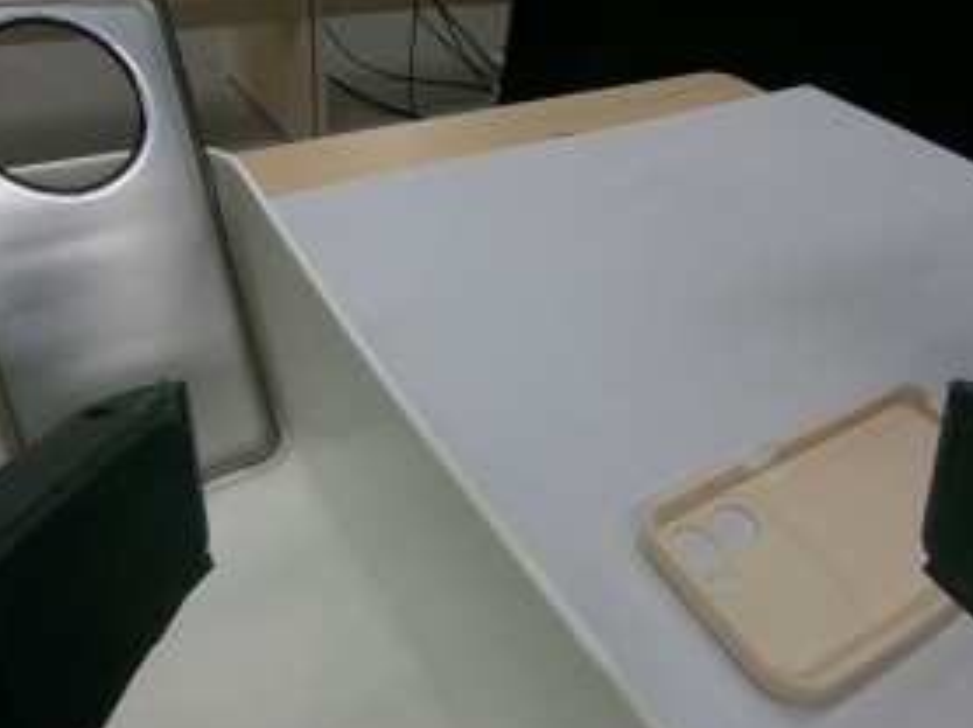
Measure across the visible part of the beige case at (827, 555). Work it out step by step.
Physical size ≈ 9.2 cm
Edge pixels: (775, 446), (881, 670)
Apparent size = sqrt((881 - 775)^2 + (670 - 446)^2) = 248 px
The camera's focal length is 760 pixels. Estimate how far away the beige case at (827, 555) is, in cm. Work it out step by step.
Depth = focal length * physical size / apparent size = 760 * 9.2 / 248 = 28.2 cm
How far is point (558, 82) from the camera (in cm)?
160.1
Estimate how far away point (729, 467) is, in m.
0.299
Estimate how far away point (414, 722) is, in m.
0.214
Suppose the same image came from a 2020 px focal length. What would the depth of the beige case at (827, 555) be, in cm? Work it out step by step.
Depth = focal length * physical size / apparent size = 2020 * 9.2 / 248 = 74.9 cm
